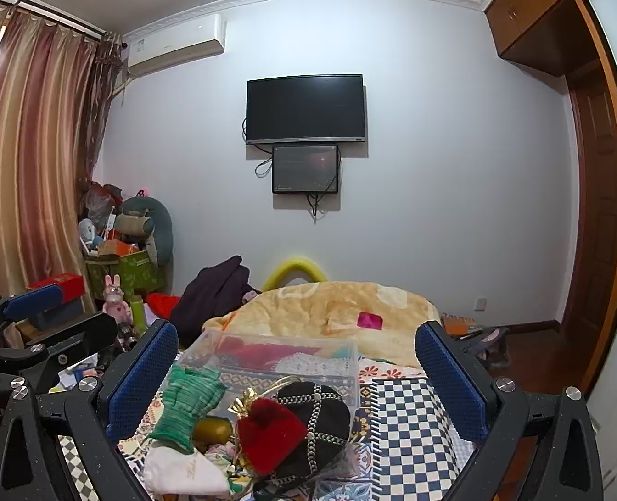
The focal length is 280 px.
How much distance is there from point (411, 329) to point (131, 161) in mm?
2182

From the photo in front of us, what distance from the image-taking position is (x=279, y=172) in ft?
5.385

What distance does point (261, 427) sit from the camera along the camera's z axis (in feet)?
0.821

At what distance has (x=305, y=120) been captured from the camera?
61.73 inches

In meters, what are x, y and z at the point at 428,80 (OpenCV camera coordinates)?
(0.793, -1.092, 1.483)

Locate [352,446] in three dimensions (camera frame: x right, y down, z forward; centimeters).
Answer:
(6.0, 25.1, 29.9)

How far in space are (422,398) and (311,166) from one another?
1.442m

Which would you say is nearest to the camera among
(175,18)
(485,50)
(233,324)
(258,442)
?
(258,442)

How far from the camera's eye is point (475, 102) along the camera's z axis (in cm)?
146.4

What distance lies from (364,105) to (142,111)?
166.6 cm

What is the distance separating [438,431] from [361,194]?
1.506m

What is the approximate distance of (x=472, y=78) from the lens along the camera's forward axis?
1.431 m

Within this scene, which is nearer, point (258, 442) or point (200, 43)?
point (258, 442)

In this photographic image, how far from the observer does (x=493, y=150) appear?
1.508 metres

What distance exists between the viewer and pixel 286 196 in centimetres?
174.2

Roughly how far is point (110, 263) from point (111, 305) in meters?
0.575

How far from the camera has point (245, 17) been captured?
1.528 meters

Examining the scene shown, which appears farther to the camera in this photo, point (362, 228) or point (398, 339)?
point (362, 228)

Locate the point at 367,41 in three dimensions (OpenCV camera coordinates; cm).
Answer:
(41.1, -138.3, 148.1)

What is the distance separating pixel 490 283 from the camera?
5.508ft

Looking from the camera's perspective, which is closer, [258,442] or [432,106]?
[258,442]

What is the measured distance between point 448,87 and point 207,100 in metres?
1.636

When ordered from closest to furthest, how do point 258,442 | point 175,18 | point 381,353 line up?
1. point 258,442
2. point 381,353
3. point 175,18
